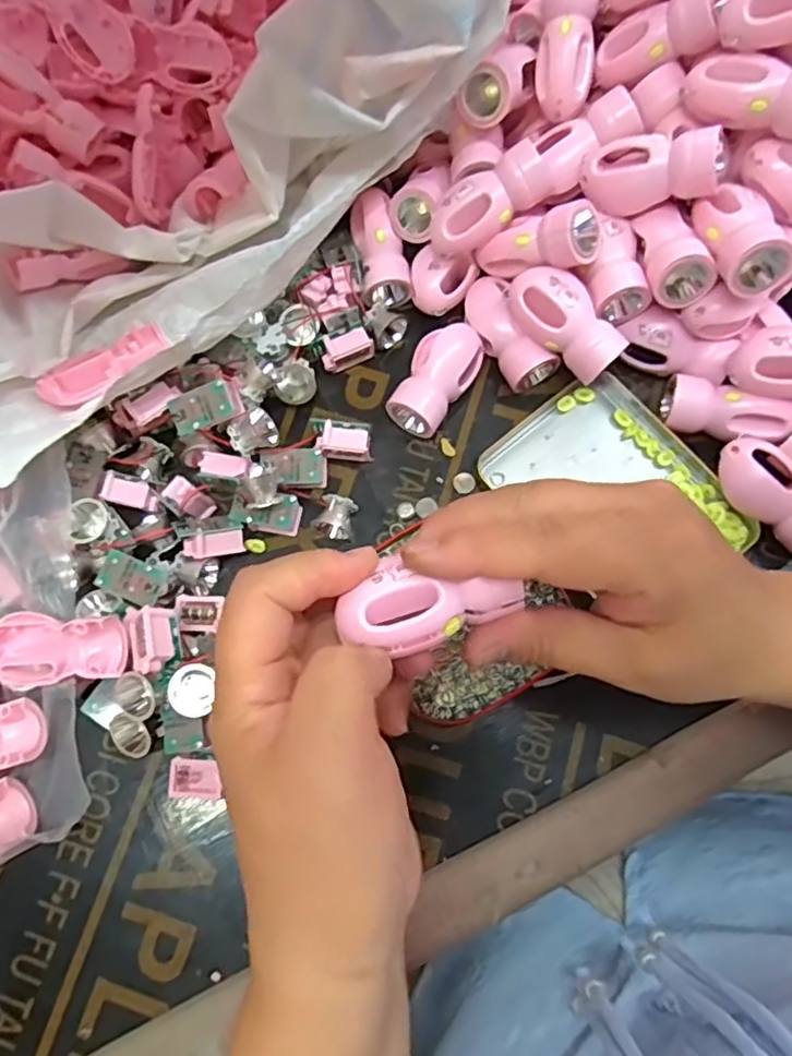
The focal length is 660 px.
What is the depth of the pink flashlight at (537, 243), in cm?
34.7
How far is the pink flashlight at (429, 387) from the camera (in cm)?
36.4
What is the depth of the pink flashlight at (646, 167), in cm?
33.0
